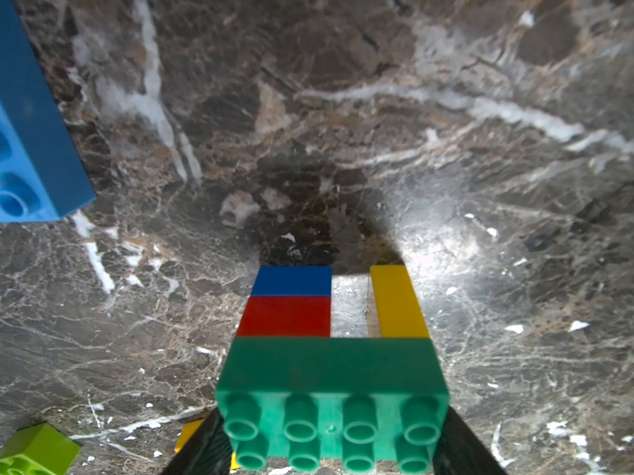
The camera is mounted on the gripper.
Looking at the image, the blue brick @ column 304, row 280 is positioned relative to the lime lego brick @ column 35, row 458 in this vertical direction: up.
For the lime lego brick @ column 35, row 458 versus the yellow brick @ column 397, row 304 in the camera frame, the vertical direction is down.
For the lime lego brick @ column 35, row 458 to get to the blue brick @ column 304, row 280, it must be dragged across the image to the right.
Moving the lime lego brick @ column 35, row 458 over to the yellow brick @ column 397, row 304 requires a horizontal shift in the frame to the right.
